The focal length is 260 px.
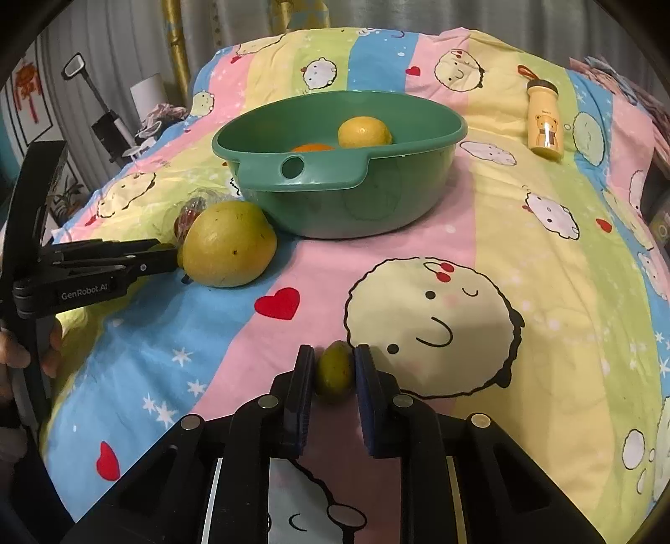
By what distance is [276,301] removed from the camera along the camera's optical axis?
15.6 cm

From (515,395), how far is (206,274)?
189mm

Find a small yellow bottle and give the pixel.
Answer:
(543, 121)

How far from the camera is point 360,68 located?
0.37m

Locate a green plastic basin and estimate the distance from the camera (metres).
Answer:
[335, 184], 0.112 metres

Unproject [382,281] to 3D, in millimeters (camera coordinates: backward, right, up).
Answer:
(-156, 30, 3)

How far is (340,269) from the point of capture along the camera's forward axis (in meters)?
0.17

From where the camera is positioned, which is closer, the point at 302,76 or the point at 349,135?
the point at 349,135

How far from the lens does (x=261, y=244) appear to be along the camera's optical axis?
14.9 cm

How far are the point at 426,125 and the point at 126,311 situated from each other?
323 millimetres

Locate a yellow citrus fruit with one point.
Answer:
(363, 132)

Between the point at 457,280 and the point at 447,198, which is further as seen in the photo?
the point at 447,198

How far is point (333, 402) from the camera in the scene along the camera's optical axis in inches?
4.26

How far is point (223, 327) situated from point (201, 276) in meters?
0.04

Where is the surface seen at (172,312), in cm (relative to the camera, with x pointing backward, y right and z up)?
(-15.7, -11.4, -1.9)

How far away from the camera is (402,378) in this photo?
116 mm

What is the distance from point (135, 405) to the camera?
0.11 metres

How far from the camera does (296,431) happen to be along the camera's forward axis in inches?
2.61

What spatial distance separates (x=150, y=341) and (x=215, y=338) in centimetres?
5.4

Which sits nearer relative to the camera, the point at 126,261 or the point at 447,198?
the point at 126,261
